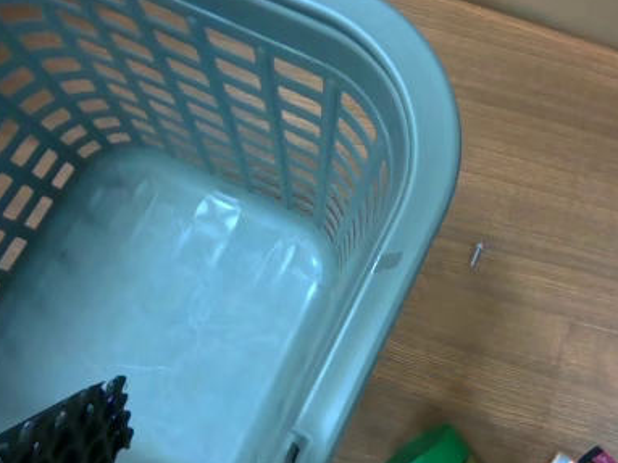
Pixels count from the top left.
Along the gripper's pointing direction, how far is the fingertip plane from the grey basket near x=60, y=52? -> 265mm.
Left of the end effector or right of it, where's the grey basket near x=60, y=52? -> Left for the grey basket near x=60, y=52.
